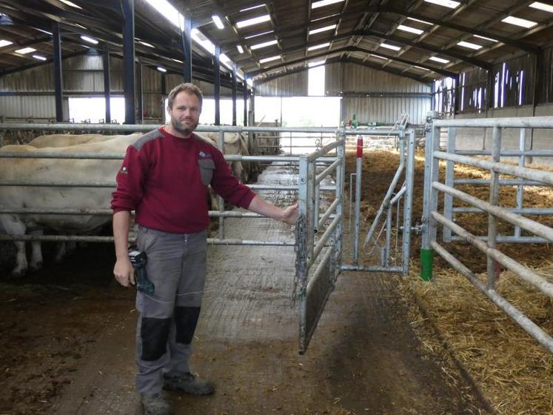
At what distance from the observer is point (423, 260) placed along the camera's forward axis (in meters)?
4.96

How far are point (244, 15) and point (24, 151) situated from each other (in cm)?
1283

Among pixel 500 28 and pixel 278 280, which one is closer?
pixel 278 280

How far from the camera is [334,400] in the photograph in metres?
3.02

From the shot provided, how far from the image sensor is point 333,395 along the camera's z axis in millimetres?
3078

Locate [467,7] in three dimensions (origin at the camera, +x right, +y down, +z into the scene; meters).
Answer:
(6.02, -6.31, 17.39)

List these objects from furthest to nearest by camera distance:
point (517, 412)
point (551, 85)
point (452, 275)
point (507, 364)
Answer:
point (551, 85)
point (452, 275)
point (507, 364)
point (517, 412)

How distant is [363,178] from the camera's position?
1383cm

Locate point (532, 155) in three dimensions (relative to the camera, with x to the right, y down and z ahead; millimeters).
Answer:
(2645, -539, 5695)

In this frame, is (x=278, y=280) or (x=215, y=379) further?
(x=278, y=280)

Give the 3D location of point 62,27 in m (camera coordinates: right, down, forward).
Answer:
(-5.39, -4.54, 13.90)

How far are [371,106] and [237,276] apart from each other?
31.2 meters

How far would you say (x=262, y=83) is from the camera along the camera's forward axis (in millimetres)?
36188

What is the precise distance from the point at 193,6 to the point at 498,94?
1606 cm

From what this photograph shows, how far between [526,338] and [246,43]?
19700 mm

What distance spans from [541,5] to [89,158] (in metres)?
15.2

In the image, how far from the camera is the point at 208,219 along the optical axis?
3082mm

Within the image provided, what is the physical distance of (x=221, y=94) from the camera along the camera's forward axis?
111 ft

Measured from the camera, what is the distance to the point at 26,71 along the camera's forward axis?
33.4 metres

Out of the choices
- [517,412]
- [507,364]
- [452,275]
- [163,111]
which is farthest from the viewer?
[163,111]

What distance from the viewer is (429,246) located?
16.2 feet

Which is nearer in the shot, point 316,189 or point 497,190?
point 497,190

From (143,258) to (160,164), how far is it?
49 centimetres
